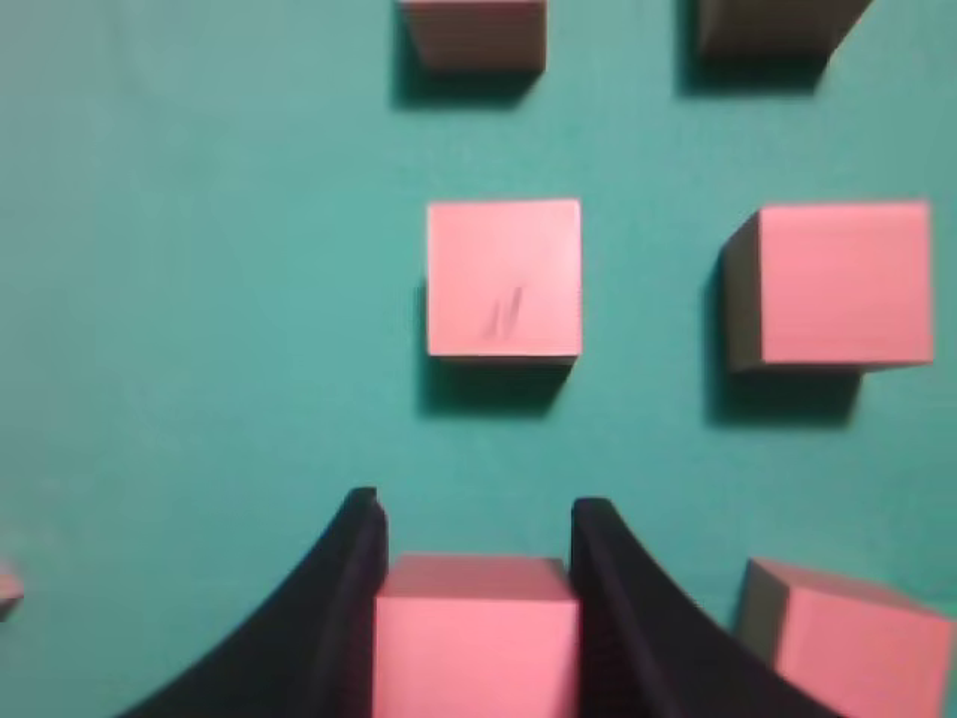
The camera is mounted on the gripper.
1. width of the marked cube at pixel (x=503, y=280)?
3.1 centimeters.
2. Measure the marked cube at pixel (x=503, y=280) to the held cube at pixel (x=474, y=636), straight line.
6.8 centimeters.
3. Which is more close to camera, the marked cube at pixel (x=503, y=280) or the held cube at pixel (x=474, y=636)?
The held cube.
